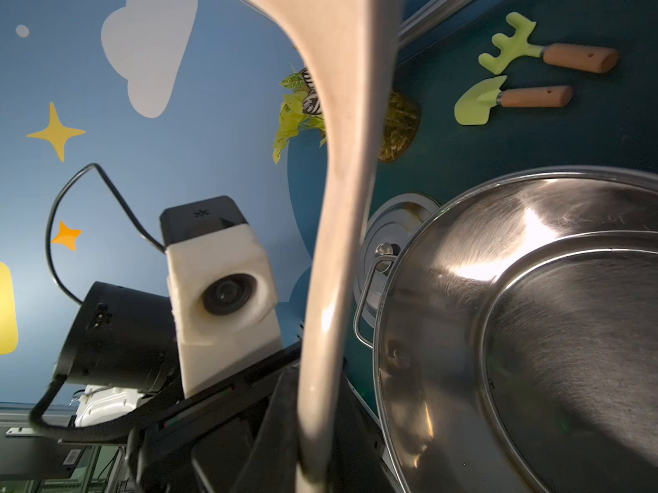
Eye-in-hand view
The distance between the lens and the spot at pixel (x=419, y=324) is 332mm.
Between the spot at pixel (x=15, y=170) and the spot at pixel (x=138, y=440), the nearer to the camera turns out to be the spot at pixel (x=138, y=440).
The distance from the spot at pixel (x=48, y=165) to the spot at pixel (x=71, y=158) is 44mm.
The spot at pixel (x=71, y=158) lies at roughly 535mm from the camera.
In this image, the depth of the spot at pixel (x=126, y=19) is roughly 523mm.
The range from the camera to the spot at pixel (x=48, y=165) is 522mm.
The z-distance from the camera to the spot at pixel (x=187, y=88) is 591mm.
